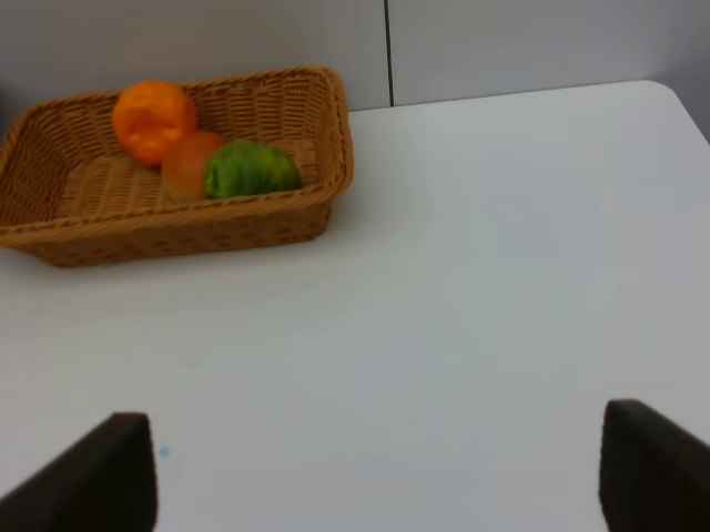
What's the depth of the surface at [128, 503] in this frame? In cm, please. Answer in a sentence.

The camera is 10.7cm from the surface at [128, 503].

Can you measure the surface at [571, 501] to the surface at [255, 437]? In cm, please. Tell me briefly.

About 19.6cm, straight-line.

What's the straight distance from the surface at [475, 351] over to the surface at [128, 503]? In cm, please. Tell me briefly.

Somewhere around 37.7cm.

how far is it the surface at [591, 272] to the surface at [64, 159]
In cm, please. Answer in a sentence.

The distance is about 48.0cm.

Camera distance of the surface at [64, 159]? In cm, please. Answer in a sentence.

The depth is 63.5cm.

